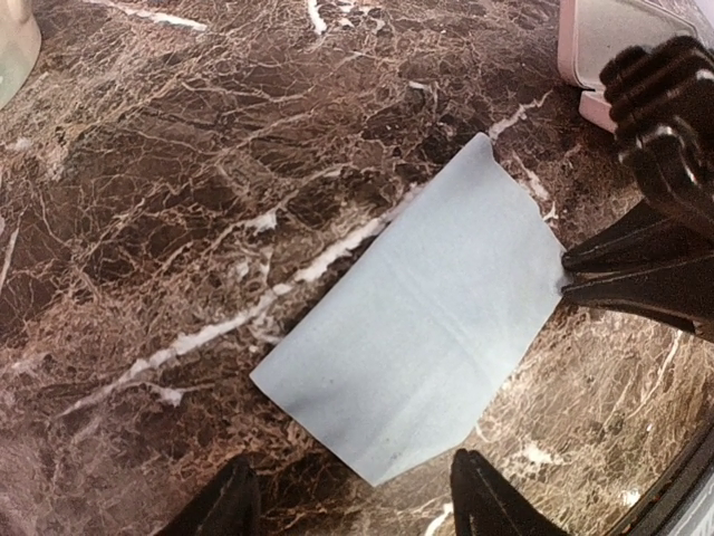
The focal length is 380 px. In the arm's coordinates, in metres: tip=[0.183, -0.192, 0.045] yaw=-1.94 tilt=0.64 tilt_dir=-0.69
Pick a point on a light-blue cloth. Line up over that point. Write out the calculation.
Light-blue cloth: at (391, 371)
Going straight down, the gripper lands at: (332, 439)
Gap right in the picture ≈ 0.023 m
Gap up in the picture ≈ 0.025 m
Picture right, in the arm's axes = (cos(yaw), sin(yaw)) = (cos(-1.94), sin(-1.94)) = (-0.361, -0.933)
Picture up, in the arm's axes = (-sin(yaw), cos(yaw)) = (0.933, -0.361)
Move = gap right × picture right + gap up × picture up = 0.023 × (-0.361, -0.933) + 0.025 × (0.933, -0.361) = (0.015, -0.030) m
New position = tip + move = (0.183, -0.192) + (0.015, -0.030) = (0.198, -0.222) m
Length of the move = √(0.015² + (-0.030)²) = 0.034 m
Lined up before the move (within 0.02 m)? 0.034 ≥ 0.02, so no
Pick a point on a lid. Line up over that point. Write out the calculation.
Lid: at (598, 28)
Going straight down, the gripper lands at: (332, 439)
Gap right in the picture ≈ 0.140 m
Gap up in the picture ≈ 0.190 m
Picture right, in the arm's axes = (cos(yaw), sin(yaw)) = (cos(-1.94), sin(-1.94)) = (-0.361, -0.933)
Picture up, in the arm's axes = (-sin(yaw), cos(yaw)) = (0.933, -0.361)
Move = gap right × picture right + gap up × picture up = 0.140 × (-0.361, -0.933) + 0.190 × (0.933, -0.361) = (0.127, -0.199) m
New position = tip + move = (0.183, -0.192) + (0.127, -0.199) = (0.310, -0.391) m
Length of the move = √(0.127² + (-0.199)²) = 0.236 m
Lined up before the move (within 0.02 m)? 0.236 ≥ 0.02, so no
